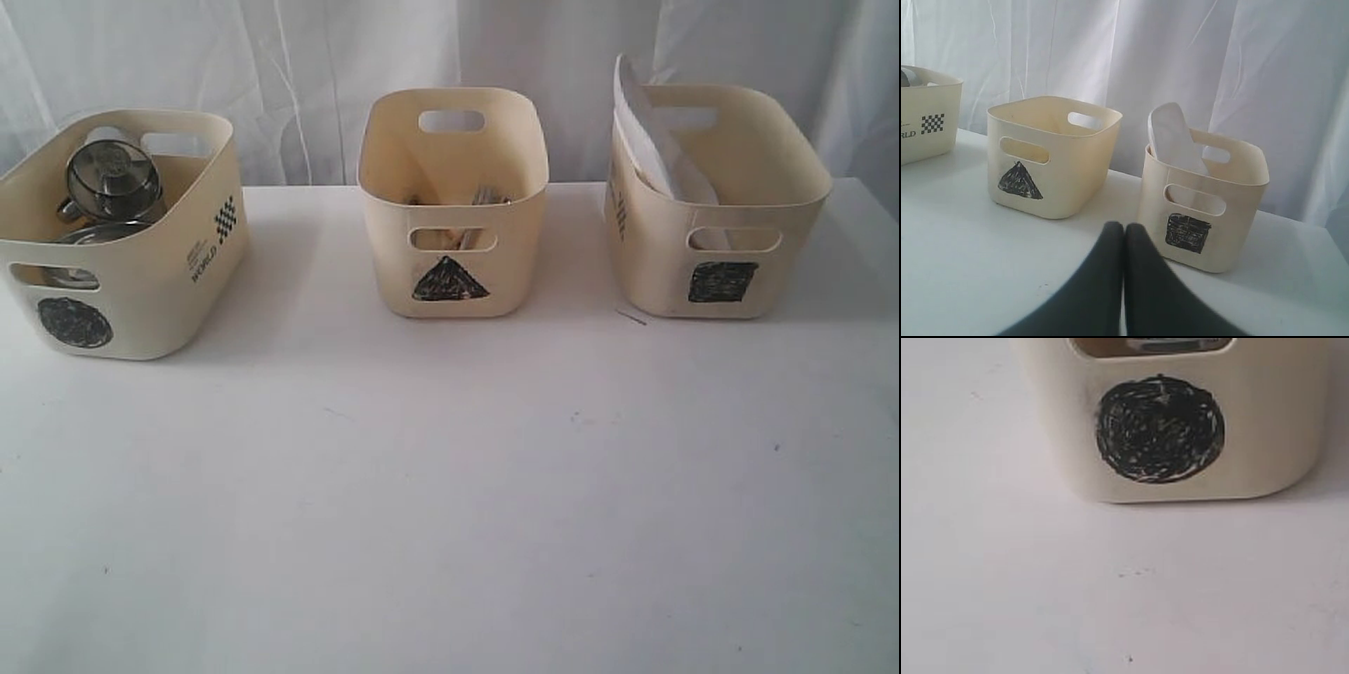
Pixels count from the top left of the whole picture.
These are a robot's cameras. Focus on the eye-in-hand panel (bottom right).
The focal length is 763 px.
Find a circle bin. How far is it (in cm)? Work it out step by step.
Location: (1283, 385)
Edge pixels: (1027, 366), (1327, 366)
Apparent size = 1327 − 1027 = 300 px
Real size ≈ 15.3 cm
Distance from the camera = focal length × real size / apparent size = 763 × 15.3 / 300 = 38.9 cm
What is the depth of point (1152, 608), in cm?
36.6
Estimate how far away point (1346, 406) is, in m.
0.497
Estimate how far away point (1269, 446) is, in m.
0.399
